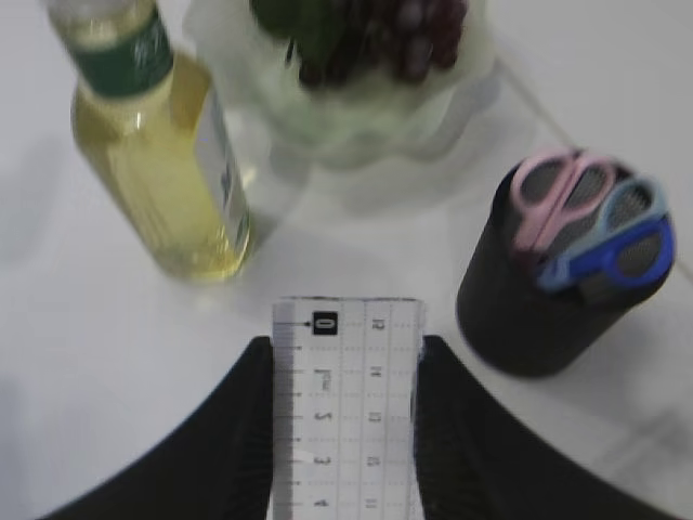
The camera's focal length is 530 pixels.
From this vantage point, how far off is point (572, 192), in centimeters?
27.0 cm
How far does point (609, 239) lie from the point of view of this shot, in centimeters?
25.7 cm
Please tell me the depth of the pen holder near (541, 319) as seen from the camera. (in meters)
0.247 m
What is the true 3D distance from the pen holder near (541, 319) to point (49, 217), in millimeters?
332 mm
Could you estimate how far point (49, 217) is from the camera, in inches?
14.9 in
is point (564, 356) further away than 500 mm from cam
no
